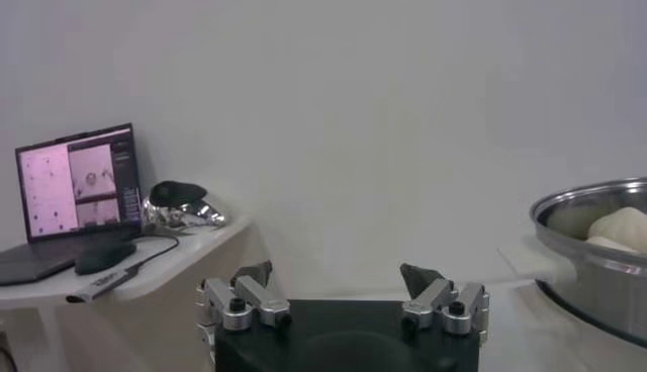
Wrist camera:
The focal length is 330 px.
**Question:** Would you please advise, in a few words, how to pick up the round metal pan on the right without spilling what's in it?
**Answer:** Keep it level and lift slowly.

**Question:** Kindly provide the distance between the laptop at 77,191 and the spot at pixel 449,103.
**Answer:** 90.8cm

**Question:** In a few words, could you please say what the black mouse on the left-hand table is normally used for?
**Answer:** Moving a computer's pointer and clicking.

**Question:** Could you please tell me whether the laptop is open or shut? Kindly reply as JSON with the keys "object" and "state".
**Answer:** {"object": "laptop", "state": "open"}

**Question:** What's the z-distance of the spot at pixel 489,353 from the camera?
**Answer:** 47.6cm

